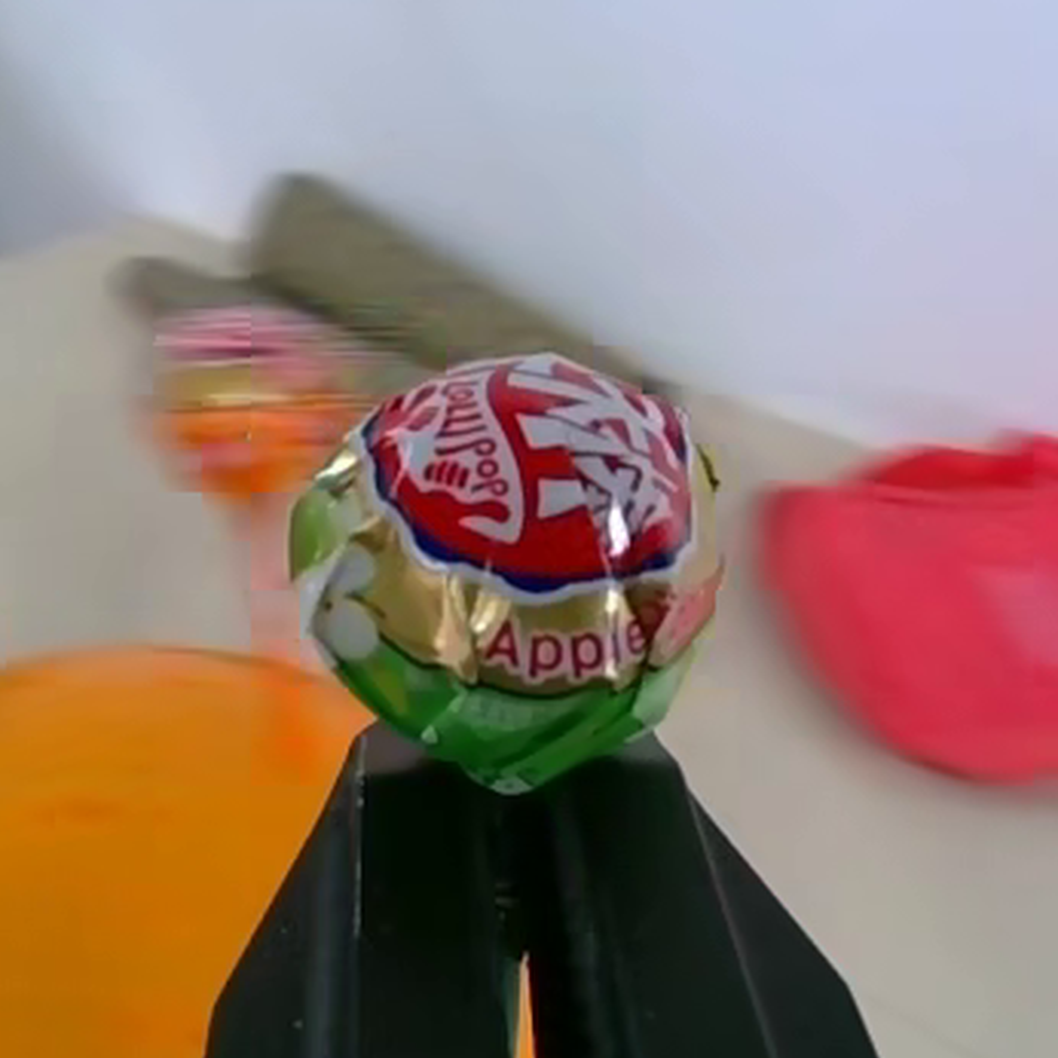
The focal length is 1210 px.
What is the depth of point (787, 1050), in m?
0.06
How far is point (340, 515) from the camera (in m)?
0.07
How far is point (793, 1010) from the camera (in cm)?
6.3
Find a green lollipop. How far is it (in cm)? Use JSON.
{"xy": [509, 564], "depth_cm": 6.8}
